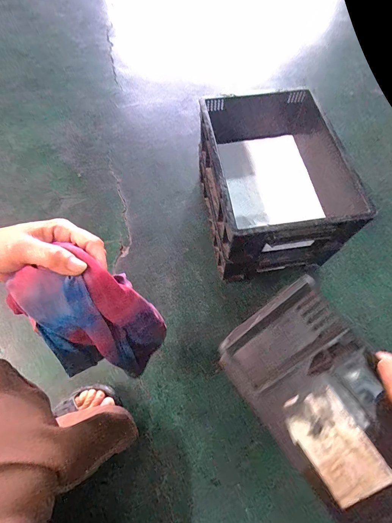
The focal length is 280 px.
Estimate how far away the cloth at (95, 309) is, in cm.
30.8
